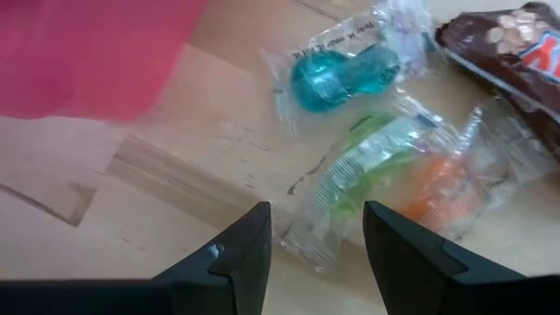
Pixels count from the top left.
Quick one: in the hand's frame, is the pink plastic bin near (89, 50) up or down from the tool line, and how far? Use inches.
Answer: Up: 2 in.
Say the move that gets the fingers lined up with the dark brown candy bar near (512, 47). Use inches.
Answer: Right: 3 in, then up: 2 in.
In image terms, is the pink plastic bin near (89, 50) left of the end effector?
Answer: Yes.
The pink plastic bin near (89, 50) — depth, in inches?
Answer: 5 in.
